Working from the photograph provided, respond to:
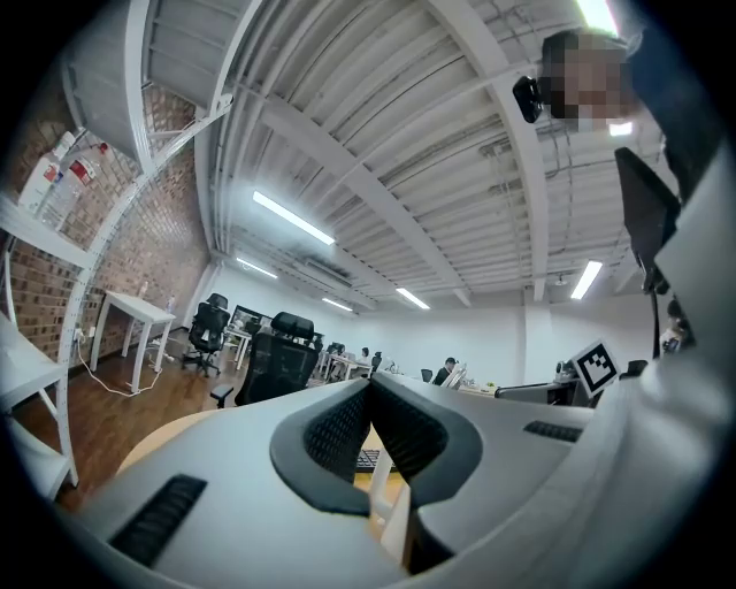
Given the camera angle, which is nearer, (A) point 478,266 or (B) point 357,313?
(A) point 478,266

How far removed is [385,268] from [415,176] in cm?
222.3

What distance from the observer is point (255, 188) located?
214.8cm

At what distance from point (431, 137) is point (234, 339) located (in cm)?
595.8

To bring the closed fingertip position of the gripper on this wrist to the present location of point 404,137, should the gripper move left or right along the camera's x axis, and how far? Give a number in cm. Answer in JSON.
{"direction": "right", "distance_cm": 32.4}

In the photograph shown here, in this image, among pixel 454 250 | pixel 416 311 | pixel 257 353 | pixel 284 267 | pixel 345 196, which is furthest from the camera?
pixel 416 311

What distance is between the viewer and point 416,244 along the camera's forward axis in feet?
7.653

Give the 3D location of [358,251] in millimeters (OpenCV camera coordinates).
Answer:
(-216, -834, 3353)

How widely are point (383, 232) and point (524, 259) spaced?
2.451 metres

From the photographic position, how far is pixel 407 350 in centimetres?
450.2

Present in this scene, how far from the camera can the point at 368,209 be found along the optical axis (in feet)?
7.568

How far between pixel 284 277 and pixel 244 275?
4.047 ft

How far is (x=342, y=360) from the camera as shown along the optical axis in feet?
13.795

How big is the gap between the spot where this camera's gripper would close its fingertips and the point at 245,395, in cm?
132.2

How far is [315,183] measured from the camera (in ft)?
6.577

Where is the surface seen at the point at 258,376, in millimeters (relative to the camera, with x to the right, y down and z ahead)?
(-773, 581, 1019)

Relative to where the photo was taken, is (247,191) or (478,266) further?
(478,266)

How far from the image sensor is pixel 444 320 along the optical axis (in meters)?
4.151

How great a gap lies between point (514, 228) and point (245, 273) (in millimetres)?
5865

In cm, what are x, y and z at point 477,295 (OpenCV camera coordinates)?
(263.0, 3.8, 380.1)

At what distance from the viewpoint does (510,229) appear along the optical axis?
1910mm

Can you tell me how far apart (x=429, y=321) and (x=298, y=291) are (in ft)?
11.852

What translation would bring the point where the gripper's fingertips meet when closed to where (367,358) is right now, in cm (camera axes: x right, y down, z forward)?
(-5.9, 179.4, 464.0)

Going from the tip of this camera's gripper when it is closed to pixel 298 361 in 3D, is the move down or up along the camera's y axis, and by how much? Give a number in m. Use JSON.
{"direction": "down", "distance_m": 0.459}

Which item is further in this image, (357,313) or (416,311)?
(357,313)

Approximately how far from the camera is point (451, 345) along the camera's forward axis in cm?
382.0

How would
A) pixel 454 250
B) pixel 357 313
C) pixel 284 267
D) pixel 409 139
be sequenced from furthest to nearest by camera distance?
pixel 357 313
pixel 284 267
pixel 454 250
pixel 409 139
